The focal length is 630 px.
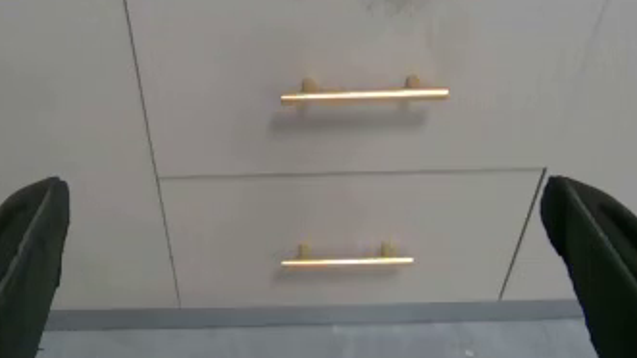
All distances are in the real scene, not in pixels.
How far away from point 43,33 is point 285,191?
289 mm

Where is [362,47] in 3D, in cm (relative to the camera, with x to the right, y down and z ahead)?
(3.8, -11.8, 58.1)

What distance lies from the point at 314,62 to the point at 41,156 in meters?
0.297

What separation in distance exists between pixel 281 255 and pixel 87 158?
0.253 m

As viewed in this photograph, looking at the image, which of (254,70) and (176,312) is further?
(176,312)

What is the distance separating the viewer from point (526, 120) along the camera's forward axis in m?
0.655

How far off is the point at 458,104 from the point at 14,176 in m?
0.462

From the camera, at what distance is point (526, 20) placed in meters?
0.582

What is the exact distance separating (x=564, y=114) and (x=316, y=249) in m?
0.304

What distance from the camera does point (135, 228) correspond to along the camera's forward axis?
709 mm

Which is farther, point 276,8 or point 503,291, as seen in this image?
point 503,291

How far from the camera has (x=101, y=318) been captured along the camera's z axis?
806 millimetres

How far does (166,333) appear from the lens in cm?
80.1

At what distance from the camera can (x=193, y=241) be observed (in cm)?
72.9

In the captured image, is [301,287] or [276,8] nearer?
[276,8]

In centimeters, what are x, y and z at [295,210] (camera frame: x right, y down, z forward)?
(-2.7, 3.6, 70.8)

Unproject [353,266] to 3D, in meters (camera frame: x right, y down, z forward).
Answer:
(0.041, 0.110, 0.790)

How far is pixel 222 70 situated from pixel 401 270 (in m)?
0.366

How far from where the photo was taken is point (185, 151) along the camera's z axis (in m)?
0.639

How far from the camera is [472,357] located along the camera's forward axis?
808mm

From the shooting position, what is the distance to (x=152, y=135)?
2.043 ft
